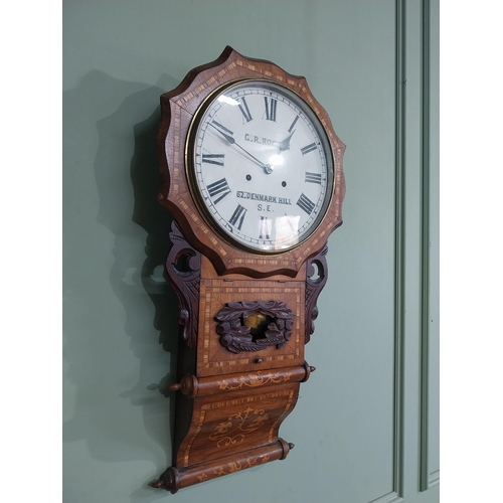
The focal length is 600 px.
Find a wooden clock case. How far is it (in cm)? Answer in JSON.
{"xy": [234, 301], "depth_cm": 98.2}
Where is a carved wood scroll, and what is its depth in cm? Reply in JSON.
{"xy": [185, 282], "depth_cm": 94.5}
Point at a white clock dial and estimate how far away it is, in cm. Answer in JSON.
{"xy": [262, 165], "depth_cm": 100.7}
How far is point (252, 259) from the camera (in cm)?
99.0
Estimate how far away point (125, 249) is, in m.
0.979
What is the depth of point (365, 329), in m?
1.278
